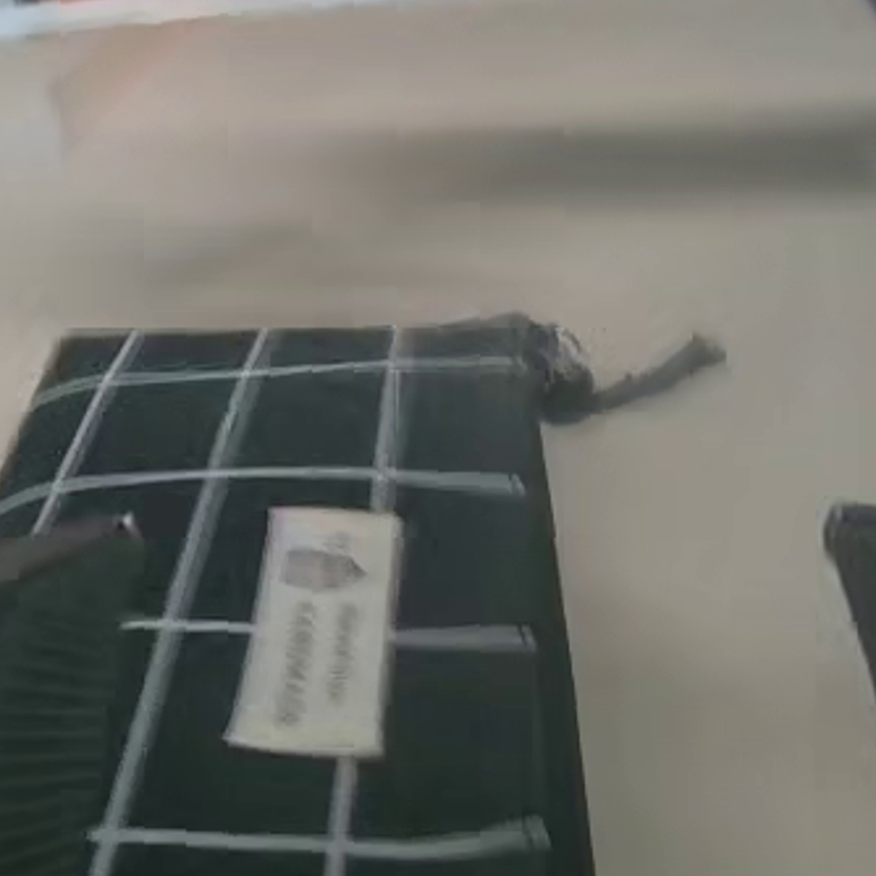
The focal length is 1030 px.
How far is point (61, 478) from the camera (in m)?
0.215
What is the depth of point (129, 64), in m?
0.538
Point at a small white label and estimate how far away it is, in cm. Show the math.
Position in the image: (313, 628)
Opposite edges: (251, 625), (390, 640)
Apparent size = √((390 − 251)² + (640 − 625)²) = 140 px
True size ≈ 2.4 cm
Distance from the camera = focal length × true size ÷ apparent size = 1030 × 2.4 ÷ 140 = 17.7 cm
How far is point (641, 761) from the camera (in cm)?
16.3
